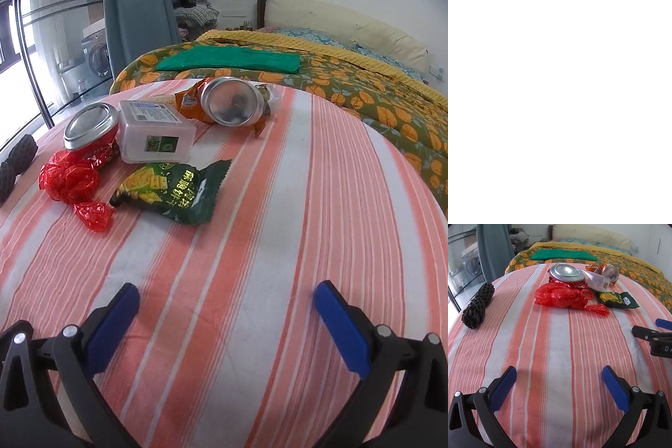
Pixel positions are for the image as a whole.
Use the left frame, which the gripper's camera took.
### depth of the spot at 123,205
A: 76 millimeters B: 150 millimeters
B

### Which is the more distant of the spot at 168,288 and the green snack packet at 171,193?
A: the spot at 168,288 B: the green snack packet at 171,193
B

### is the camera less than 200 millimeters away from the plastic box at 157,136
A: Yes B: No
A

